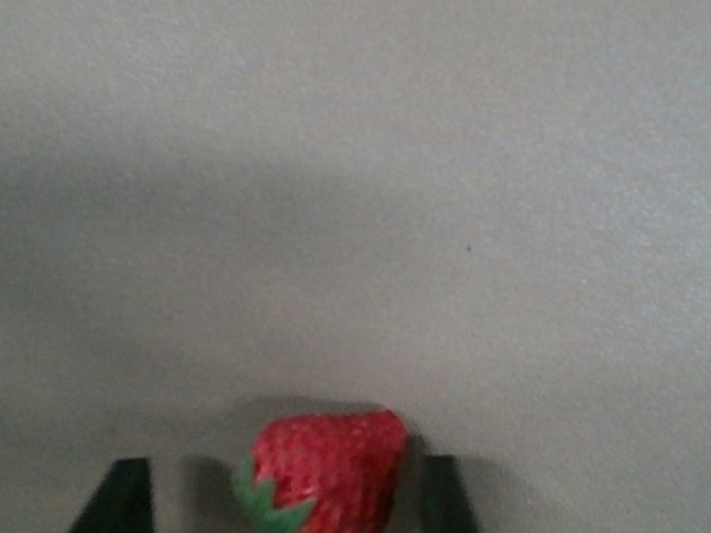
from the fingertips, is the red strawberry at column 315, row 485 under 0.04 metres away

yes

